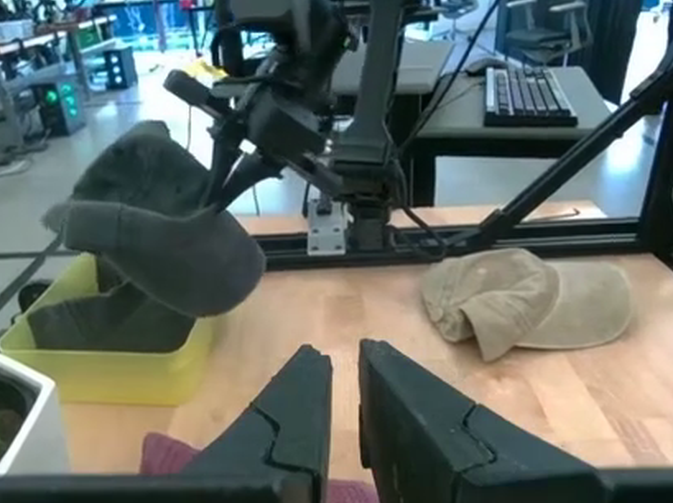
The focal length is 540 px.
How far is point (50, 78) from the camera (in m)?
4.62
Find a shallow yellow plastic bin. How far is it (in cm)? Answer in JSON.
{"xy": [99, 377], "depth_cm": 48.7}
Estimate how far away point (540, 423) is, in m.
0.45
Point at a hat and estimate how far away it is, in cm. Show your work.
Position in the image: (509, 299)
Edges: (428, 314), (628, 286)
Size in the image = √((628 - 428)² + (314 - 286)²) = 202 px
Real size ≈ 21.3 cm
Depth = focal length × real size / size in the image = 540 × 21.3 / 202 = 56.9 cm
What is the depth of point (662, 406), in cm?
45.8
